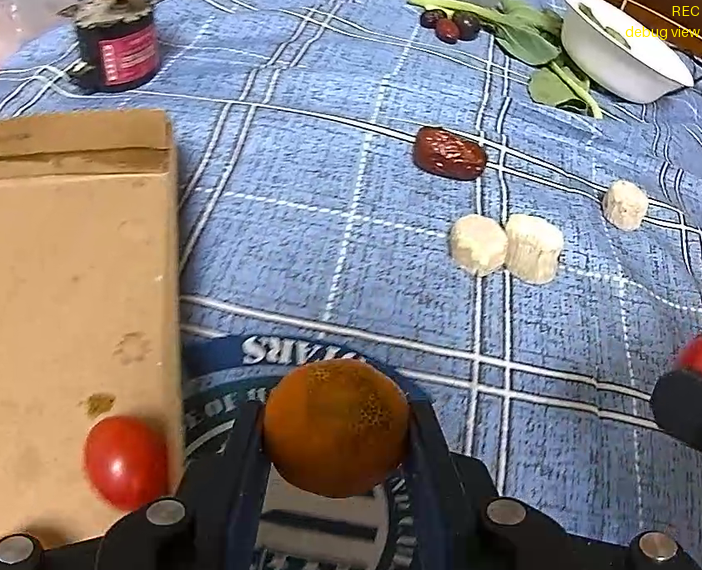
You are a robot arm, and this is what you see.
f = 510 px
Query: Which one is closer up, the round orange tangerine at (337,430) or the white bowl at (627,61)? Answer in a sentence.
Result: Looking at the round orange tangerine at (337,430) and the white bowl at (627,61), what sits nearer the lens is the round orange tangerine.
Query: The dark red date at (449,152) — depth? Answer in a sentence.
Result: The estimated depth of the dark red date at (449,152) from the camera is 11.0 inches.
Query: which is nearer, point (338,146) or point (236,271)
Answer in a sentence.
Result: In the depth comparison of point (338,146) and point (236,271), the closer one is point (236,271).
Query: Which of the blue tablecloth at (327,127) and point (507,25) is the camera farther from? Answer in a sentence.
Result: Of the blue tablecloth at (327,127) and point (507,25), the one farther from the camera is point (507,25).
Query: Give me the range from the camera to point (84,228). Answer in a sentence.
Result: The distance from the camera to point (84,228) is 8.9 inches.
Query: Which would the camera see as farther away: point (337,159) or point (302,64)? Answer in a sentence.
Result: Out of point (337,159) and point (302,64), the one further from the camera is point (302,64).
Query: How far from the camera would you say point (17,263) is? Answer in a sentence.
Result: The camera depth at point (17,263) is 8.1 inches.
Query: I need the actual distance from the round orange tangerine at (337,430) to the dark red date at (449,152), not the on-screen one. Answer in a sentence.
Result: The actual distance between the round orange tangerine at (337,430) and the dark red date at (449,152) is close to 8.4 inches.
